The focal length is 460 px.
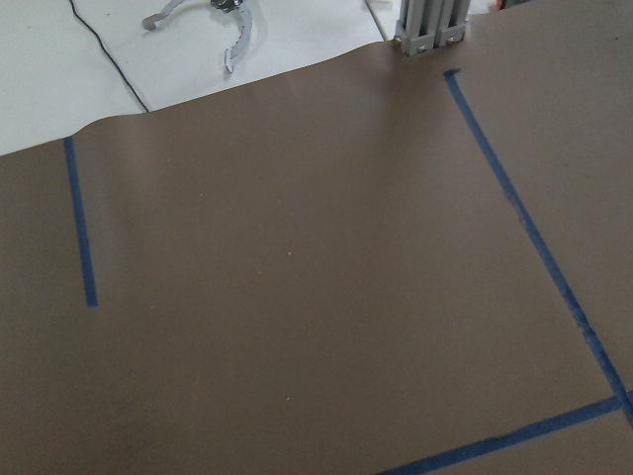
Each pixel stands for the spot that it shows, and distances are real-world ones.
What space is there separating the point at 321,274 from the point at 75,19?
1.929 feet

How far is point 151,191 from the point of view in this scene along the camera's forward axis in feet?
1.492

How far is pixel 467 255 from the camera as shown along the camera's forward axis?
41.1cm

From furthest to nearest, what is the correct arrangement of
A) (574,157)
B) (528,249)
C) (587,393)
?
1. (574,157)
2. (528,249)
3. (587,393)

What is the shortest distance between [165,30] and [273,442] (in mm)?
589

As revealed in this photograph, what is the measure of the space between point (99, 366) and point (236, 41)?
18.81 inches

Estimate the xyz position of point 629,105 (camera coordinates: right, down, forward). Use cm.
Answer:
(31.1, -13.4, 45.5)

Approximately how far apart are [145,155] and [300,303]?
22.2cm

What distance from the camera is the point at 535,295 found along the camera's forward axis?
394 millimetres

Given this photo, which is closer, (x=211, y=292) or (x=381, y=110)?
(x=211, y=292)

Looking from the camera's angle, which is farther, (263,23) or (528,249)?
(263,23)

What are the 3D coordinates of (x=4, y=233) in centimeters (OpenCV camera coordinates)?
(-30.8, -0.7, 45.1)

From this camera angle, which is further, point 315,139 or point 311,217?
point 315,139

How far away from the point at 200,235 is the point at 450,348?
9.72 inches

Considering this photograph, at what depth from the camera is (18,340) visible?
0.411 meters

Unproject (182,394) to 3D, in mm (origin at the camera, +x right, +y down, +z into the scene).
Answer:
(-113, 129, 385)

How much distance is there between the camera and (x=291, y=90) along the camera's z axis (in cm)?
48.7

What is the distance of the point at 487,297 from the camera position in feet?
1.300

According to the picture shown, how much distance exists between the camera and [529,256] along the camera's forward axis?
0.407 m

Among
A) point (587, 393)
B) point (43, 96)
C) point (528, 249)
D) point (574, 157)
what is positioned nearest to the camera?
point (587, 393)

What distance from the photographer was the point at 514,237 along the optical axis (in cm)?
41.4

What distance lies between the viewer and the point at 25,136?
61.7 cm

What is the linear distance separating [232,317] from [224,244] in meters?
0.069
